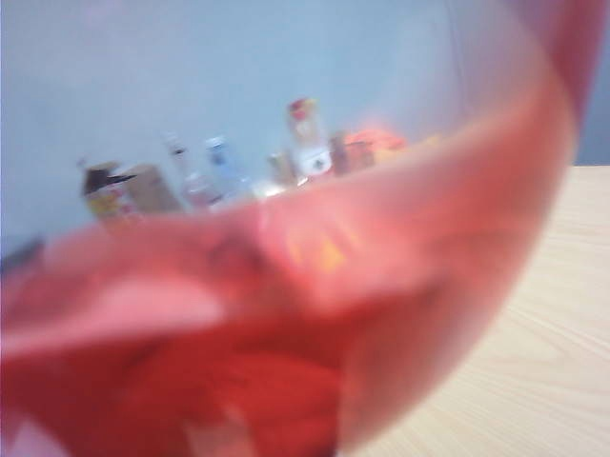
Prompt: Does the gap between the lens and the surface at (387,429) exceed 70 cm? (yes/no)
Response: No.

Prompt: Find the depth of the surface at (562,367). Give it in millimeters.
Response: Roughly 354 mm.

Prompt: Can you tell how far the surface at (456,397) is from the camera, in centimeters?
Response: Roughly 37.3 cm.

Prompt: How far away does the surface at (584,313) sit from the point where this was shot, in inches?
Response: Roughly 15.8 in.

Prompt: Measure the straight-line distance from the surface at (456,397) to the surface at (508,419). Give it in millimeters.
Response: Roughly 50 mm.

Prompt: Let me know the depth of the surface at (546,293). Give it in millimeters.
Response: Roughly 455 mm.

